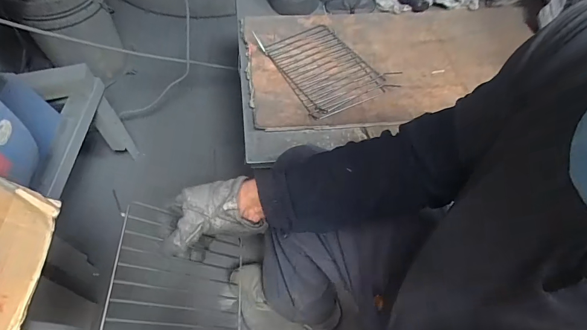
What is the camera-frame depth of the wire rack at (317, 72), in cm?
82.1
